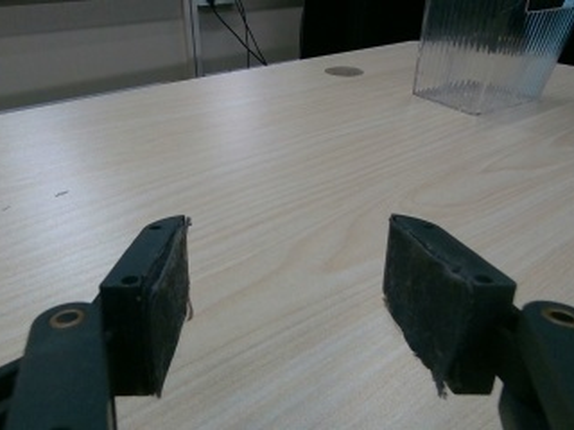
Q: What's the length of the vector from the small dark round disc at [343, 72] to the surface at [365, 68]?
A) 0.8 in
B) 1.4 in
A: B
Q: The surface at [289, 192] from the surface at [260, 335], distance?
A) 4.4 in
B) 9.5 in
A: A
Q: I need the actual distance from the surface at [399, 371] to the surface at [357, 183], not the on-screen one.
A) 8.6 in
B) 5.5 in
A: B
